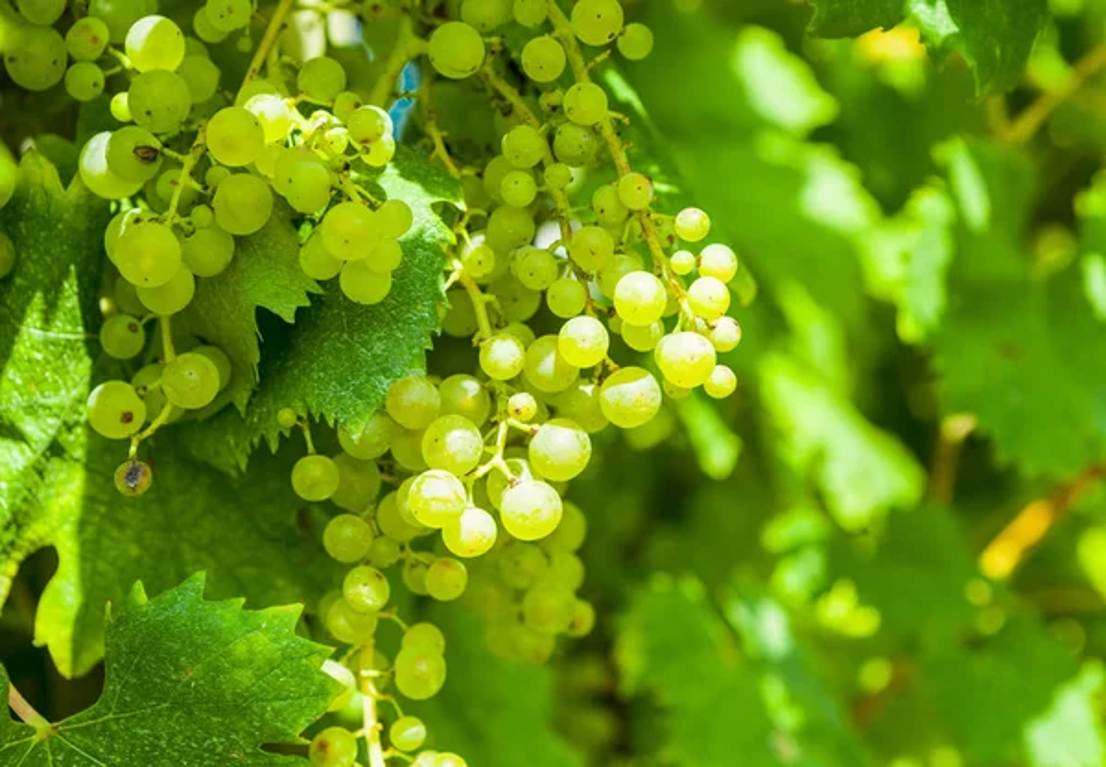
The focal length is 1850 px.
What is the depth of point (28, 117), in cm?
43.1
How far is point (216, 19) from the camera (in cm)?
38.1
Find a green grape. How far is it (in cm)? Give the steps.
Pixel: (148, 253)
Edge pixels: (131, 224), (164, 283)
Apparent size = √((164 - 131)² + (283 - 224)²) = 68 px
Real size ≈ 1.3 cm
Depth = focal length · real size / apparent size = 1850 · 1.3 / 68 = 35.4 cm
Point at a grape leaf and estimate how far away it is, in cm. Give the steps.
Pixel: (347, 334)
Edge pixels: (233, 471), (458, 187)
Apparent size = √((458 - 233)² + (471 - 187)²) = 362 px
Real size ≈ 7.2 cm
Depth = focal length · real size / apparent size = 1850 · 7.2 / 362 = 36.8 cm
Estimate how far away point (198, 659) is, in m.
0.357
